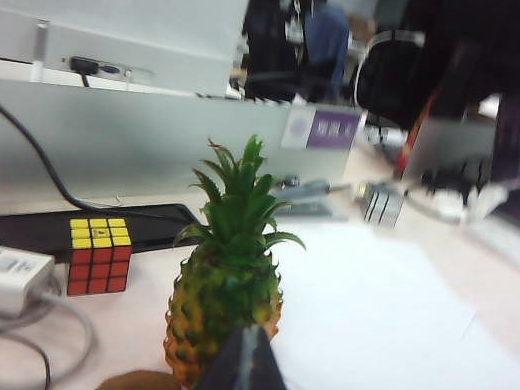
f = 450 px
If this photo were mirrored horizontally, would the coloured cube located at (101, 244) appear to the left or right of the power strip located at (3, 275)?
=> left
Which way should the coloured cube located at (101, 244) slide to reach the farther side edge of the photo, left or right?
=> right
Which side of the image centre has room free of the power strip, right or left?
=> right
